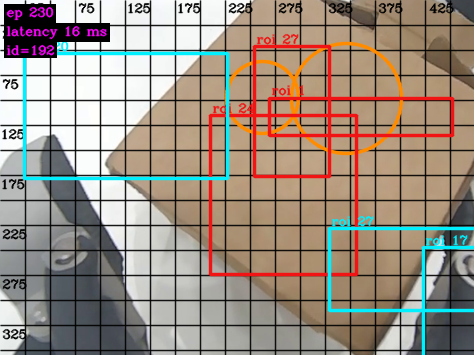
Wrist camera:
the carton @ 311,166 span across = 3.2 inches
